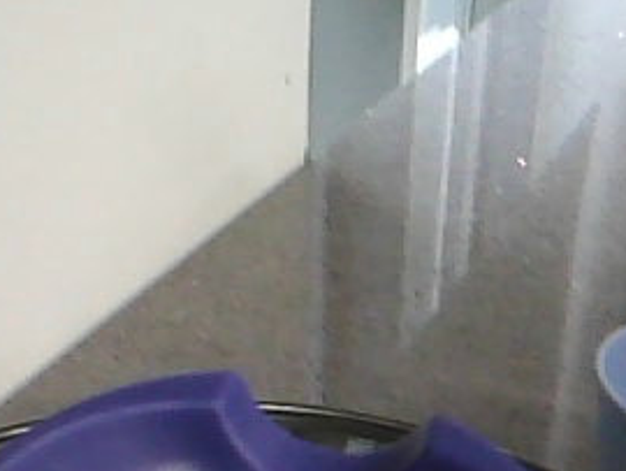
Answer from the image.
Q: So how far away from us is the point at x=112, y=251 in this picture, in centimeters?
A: Its depth is about 57.4 centimeters.
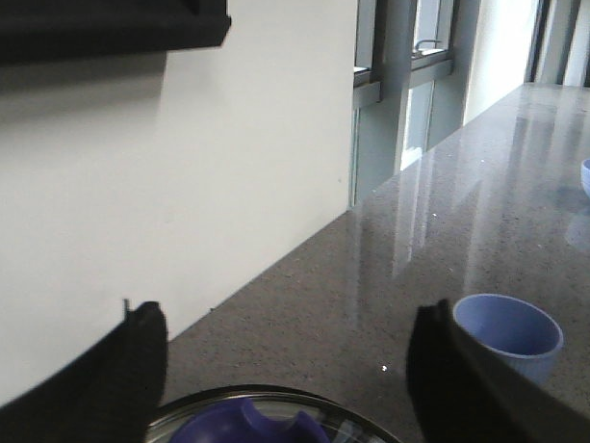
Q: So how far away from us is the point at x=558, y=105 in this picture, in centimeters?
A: Its depth is about 168.7 centimeters.
